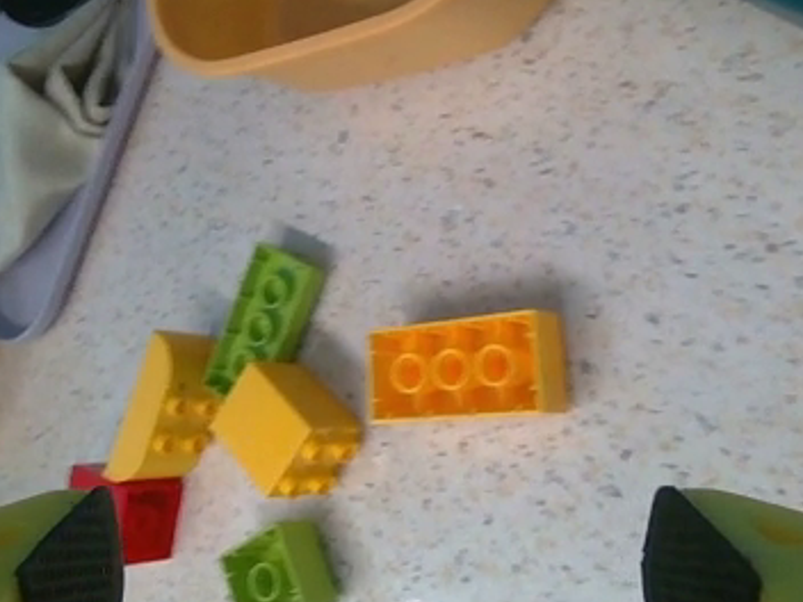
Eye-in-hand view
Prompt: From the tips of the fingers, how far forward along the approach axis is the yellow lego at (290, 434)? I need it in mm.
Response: around 174 millimetres

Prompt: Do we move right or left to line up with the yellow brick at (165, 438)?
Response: left

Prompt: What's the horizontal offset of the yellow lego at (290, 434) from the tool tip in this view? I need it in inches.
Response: 1.1 inches left

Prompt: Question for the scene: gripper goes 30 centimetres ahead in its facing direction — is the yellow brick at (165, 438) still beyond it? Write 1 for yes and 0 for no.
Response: 0

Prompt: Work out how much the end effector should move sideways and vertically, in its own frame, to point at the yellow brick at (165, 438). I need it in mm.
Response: 83 millimetres left / 169 millimetres down

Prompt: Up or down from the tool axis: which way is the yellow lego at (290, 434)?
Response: down

